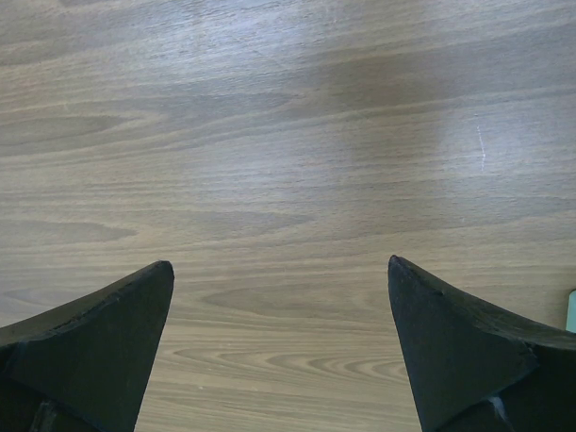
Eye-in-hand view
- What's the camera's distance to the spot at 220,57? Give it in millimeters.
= 191
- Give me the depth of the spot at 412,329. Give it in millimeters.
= 117
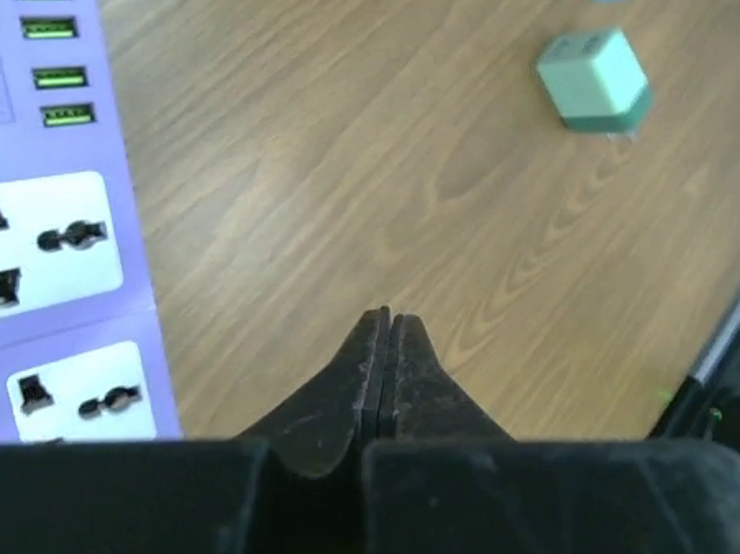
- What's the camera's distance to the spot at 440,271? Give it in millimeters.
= 297
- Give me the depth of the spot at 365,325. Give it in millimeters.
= 133
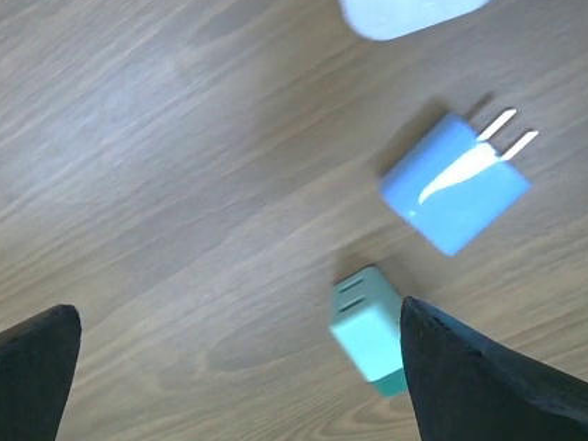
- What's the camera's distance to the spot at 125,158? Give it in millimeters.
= 256
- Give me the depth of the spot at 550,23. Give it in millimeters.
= 226
